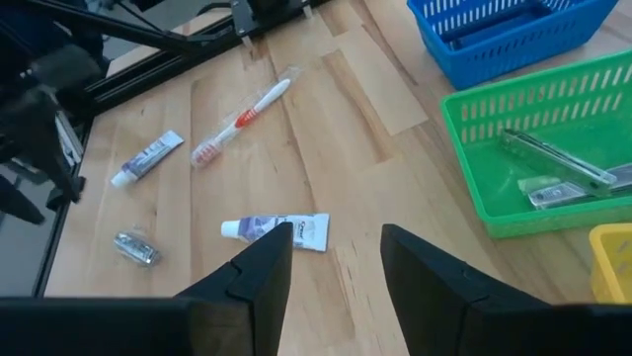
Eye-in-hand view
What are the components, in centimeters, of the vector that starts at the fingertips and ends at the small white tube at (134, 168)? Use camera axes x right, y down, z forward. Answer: (-23.7, -3.2, 29.6)
